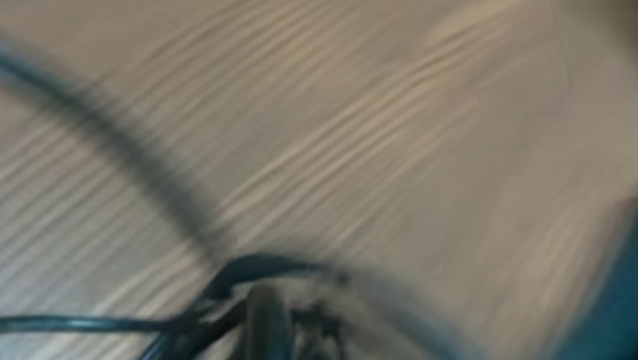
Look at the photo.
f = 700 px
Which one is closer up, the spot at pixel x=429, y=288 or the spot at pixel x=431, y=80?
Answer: The spot at pixel x=429, y=288, I think.
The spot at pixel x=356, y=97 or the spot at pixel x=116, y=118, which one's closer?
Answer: That's the spot at pixel x=116, y=118.
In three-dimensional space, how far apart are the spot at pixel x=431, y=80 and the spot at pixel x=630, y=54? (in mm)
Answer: About 295 millimetres.
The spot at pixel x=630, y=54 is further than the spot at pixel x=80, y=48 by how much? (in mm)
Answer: My estimate is 307 millimetres.
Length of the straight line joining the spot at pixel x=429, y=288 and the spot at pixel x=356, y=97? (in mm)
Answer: About 163 millimetres.
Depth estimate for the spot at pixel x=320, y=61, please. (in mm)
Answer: 554 millimetres from the camera.
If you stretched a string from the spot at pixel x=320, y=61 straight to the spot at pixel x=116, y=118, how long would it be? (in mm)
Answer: 181 millimetres or so.
